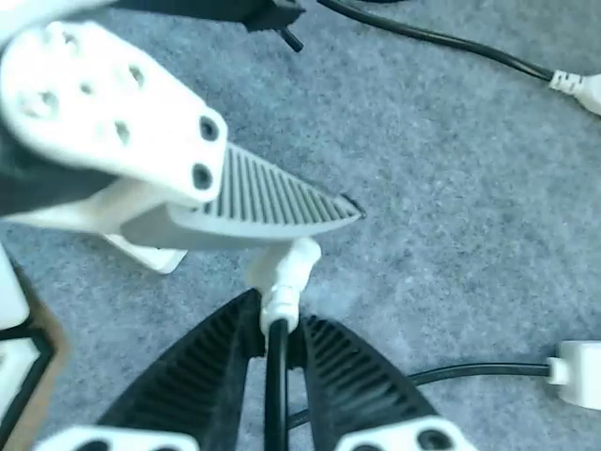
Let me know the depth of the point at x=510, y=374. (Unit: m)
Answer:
approx. 0.202 m
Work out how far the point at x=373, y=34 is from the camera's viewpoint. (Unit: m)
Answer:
approx. 0.245 m
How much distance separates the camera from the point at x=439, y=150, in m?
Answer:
approx. 0.229 m
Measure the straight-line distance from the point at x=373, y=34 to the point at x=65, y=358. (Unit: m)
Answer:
approx. 0.231 m
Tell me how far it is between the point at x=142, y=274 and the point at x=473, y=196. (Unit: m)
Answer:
approx. 0.173 m
